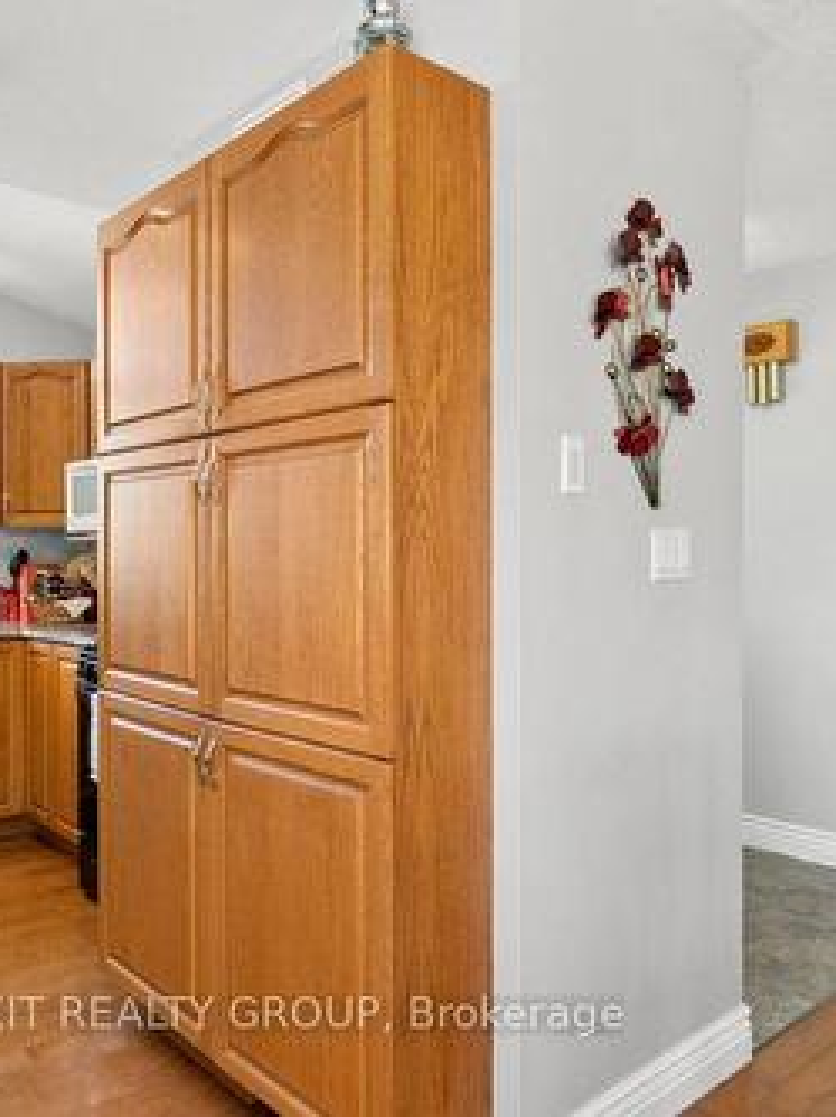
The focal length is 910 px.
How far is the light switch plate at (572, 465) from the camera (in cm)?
189.8
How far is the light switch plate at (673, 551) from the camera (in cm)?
213.1
